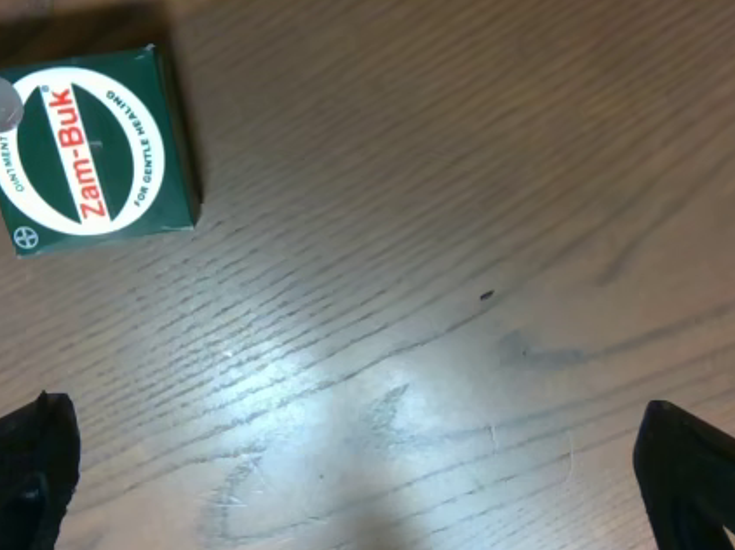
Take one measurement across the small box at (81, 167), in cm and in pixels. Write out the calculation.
True span ≈ 5.9 cm
Edges: (64, 62), (94, 242)
Span in the image = √((94 - 64)² + (242 - 62)²) = 182 px
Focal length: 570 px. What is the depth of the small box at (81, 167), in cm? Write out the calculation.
Distance = focal length · true span / span in the image = 570 · 5.9 / 182 = 18.5 cm
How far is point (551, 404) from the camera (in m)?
0.276
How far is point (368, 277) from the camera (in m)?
0.241
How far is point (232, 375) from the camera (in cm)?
24.9
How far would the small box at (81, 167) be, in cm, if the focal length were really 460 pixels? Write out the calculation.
Distance = focal length · true span / span in the image = 460 · 5.9 / 182 = 14.9 cm
